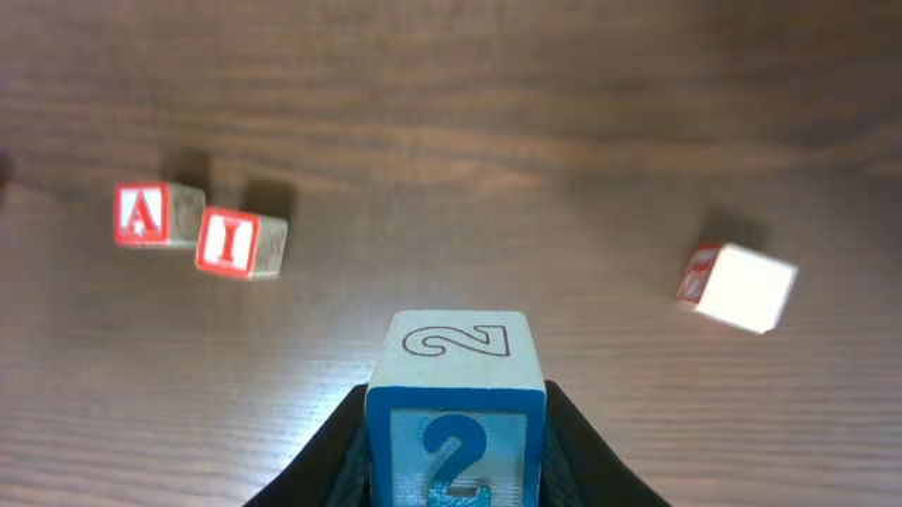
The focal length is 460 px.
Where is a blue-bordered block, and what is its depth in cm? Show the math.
Pixel: (455, 392)
Edges: (365, 409), (544, 409)
Span in the image = 544 - 365 = 179 px
Actual span: about 2.9 cm
Depth = focal length * actual span / span in the image = 460 * 2.9 / 179 = 7.5 cm
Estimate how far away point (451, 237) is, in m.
0.24
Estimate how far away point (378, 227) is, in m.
0.24
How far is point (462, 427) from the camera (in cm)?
7.4
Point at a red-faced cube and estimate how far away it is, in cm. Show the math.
Pixel: (243, 237)
Edges: (235, 276), (247, 212)
Span in the image = sqrt((247 - 235)^2 + (276 - 212)^2) = 65 px
Actual span: about 3.1 cm
Depth = focal length * actual span / span in the image = 460 * 3.1 / 65 = 21.9 cm
